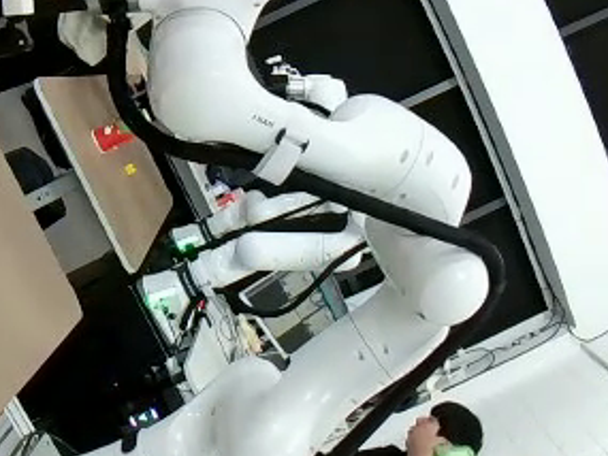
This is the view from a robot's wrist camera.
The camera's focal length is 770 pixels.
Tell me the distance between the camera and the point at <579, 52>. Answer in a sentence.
From where the picture was taken, the point at <579, 52> is about 406 centimetres away.
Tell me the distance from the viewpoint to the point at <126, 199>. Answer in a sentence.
The point at <126, 199> lies at roughly 219 centimetres from the camera.
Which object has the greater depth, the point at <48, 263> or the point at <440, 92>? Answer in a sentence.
Of the point at <48, 263> and the point at <440, 92>, the more distant from the viewpoint is the point at <440, 92>.
